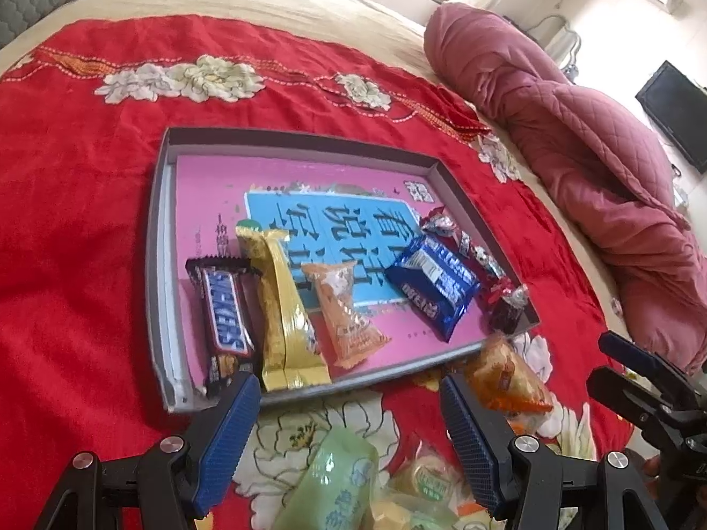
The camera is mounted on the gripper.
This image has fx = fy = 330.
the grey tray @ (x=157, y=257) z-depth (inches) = 6.9
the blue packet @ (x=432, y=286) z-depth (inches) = 9.7
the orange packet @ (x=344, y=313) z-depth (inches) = 7.8
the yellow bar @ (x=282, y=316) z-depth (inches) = 6.7
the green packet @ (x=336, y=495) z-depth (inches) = 6.1
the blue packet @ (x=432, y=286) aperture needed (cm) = 7.0
